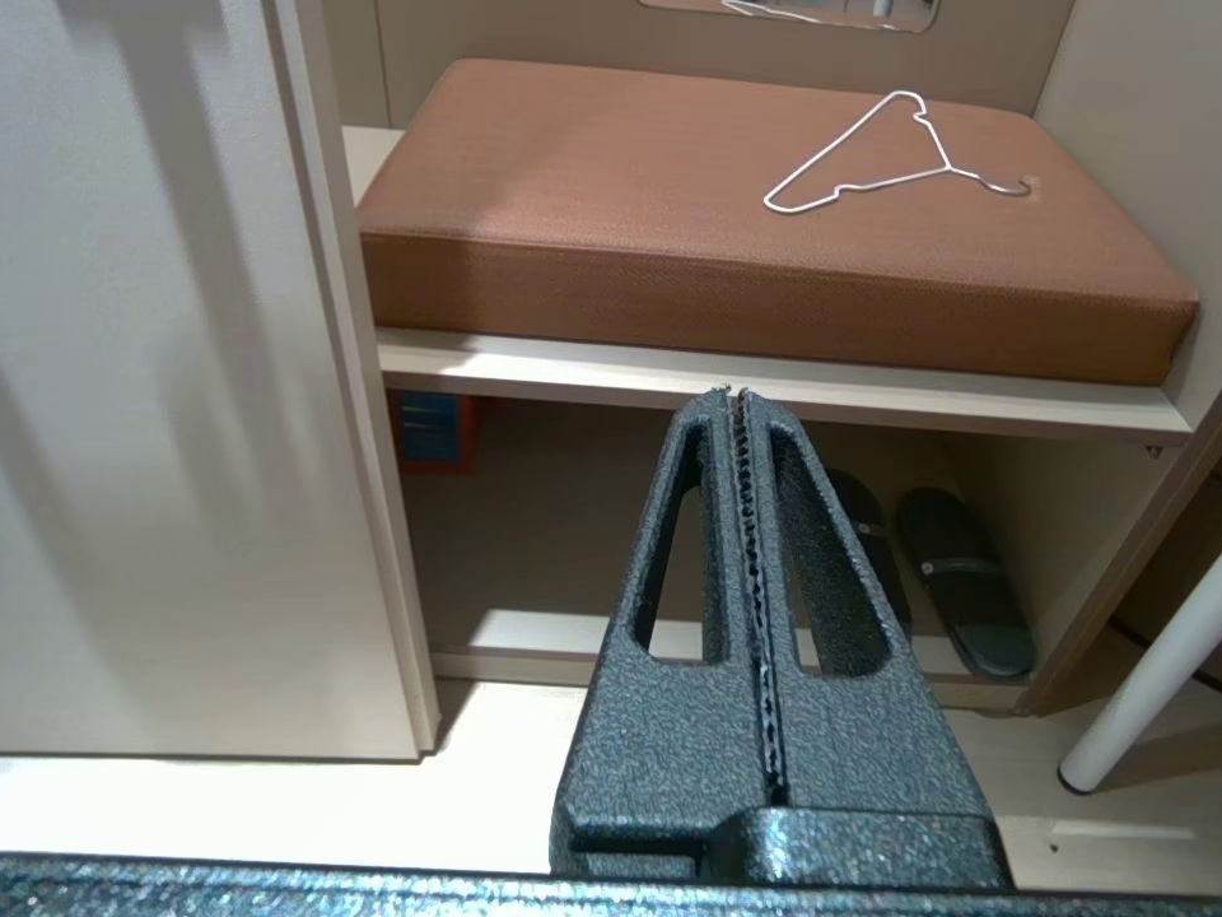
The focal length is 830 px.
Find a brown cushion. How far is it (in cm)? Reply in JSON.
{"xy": [567, 220], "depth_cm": 65.1}
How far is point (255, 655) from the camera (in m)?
0.720
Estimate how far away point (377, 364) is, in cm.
57.0
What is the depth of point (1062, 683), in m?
0.899
